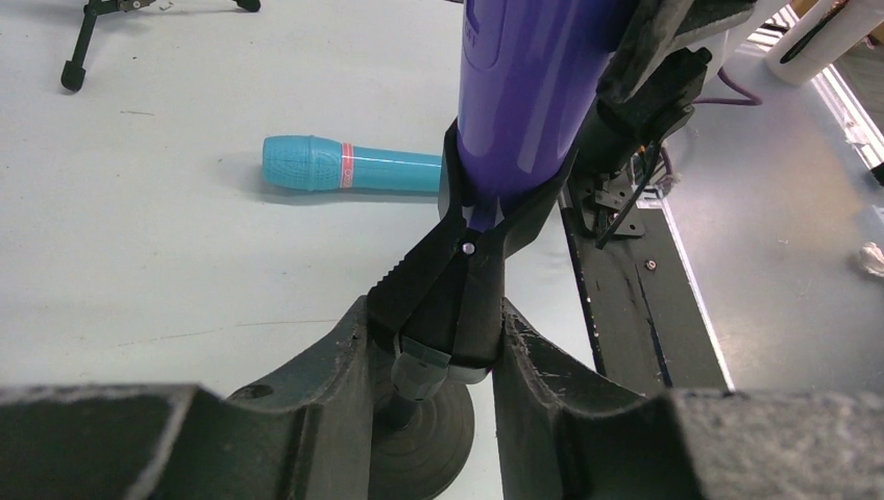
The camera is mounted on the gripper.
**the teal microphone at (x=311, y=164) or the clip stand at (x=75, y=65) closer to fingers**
teal microphone

